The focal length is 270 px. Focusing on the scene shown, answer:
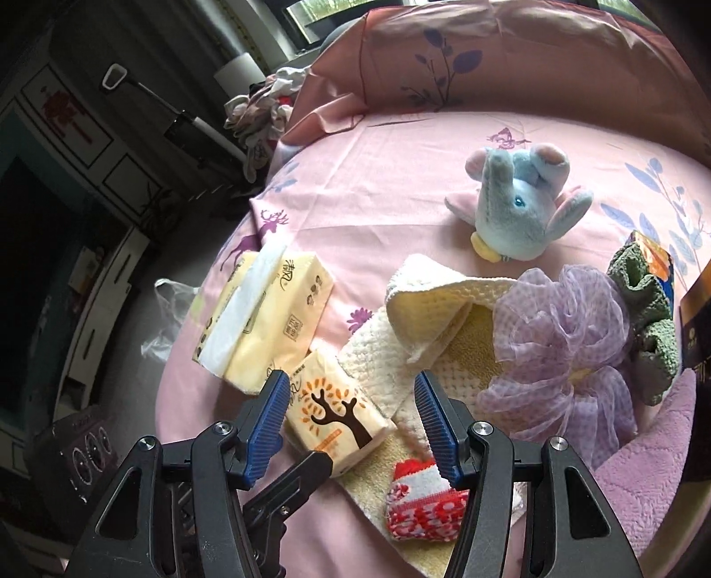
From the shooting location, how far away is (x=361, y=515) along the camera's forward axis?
0.479ft

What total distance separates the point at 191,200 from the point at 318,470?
7.706 ft

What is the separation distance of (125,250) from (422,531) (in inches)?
83.15

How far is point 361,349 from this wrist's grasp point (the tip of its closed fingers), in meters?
0.06

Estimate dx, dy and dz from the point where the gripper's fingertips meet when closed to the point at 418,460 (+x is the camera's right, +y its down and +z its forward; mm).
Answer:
(37, 54, 9)

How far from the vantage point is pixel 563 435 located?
96mm

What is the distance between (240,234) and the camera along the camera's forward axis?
1.198 feet

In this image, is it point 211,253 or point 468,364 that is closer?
point 468,364

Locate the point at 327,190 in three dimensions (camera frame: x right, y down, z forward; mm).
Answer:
(-33, -146, 331)

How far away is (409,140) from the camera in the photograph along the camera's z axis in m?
0.32

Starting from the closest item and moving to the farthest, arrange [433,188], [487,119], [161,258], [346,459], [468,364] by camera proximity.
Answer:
1. [346,459]
2. [468,364]
3. [433,188]
4. [487,119]
5. [161,258]

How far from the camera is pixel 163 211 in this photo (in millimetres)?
1684

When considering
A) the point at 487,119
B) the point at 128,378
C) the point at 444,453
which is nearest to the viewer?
the point at 444,453

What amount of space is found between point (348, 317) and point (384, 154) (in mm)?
236

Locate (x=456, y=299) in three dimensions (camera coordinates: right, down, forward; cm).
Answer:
(6.4, -0.3, 16.1)

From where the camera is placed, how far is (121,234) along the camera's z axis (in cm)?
139.1

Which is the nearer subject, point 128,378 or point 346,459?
point 346,459

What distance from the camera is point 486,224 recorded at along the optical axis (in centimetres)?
17.0

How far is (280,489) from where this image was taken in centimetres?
10.4

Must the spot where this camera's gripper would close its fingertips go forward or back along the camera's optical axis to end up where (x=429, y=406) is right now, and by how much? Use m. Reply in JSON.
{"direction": "back", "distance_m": 0.035}

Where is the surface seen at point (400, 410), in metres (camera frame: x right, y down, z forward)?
(0.031, 0.068, 0.166)

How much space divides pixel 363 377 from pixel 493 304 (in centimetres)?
9.8

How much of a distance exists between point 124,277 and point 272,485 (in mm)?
2027

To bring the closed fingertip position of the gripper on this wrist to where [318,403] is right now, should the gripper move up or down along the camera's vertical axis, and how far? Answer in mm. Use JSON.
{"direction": "down", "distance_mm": 26}

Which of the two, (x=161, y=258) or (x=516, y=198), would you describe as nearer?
(x=516, y=198)

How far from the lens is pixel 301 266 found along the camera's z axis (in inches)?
8.50

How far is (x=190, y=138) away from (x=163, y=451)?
1265 mm
